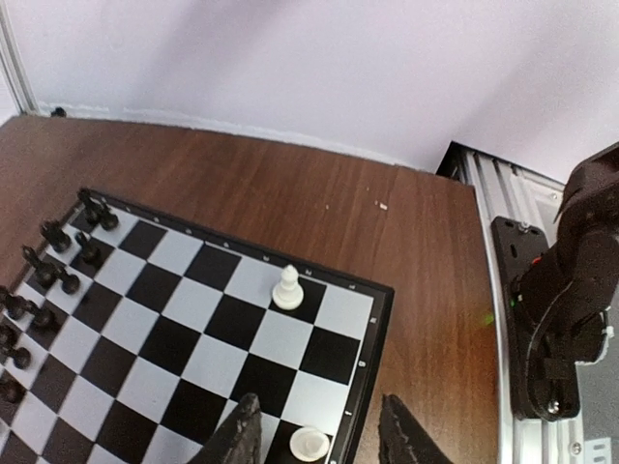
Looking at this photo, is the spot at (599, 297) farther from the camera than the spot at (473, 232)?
no
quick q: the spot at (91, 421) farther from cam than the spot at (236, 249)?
no
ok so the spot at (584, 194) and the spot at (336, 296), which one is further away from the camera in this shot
the spot at (336, 296)
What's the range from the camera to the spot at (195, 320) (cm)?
roughly 19.3 cm
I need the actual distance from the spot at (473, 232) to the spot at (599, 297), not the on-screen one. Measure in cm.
roughly 15.0 cm
